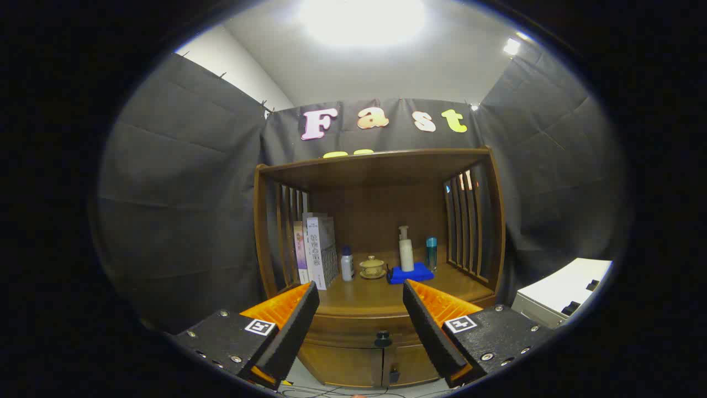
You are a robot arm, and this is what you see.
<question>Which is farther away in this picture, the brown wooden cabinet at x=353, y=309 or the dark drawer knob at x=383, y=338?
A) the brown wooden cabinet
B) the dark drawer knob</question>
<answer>A)</answer>
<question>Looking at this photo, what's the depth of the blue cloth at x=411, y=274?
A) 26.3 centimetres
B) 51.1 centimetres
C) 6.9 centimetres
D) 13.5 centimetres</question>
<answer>B)</answer>
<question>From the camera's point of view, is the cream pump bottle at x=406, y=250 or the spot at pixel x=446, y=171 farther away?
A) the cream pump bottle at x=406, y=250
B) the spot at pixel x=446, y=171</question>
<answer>A)</answer>
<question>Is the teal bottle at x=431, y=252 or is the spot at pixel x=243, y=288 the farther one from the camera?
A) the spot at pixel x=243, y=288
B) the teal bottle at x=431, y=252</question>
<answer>A)</answer>
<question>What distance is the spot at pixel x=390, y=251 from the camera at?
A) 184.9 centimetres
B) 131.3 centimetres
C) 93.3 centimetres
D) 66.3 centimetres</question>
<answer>D)</answer>
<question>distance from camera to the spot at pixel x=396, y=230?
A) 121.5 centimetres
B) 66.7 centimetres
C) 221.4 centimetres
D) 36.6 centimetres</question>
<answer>B)</answer>
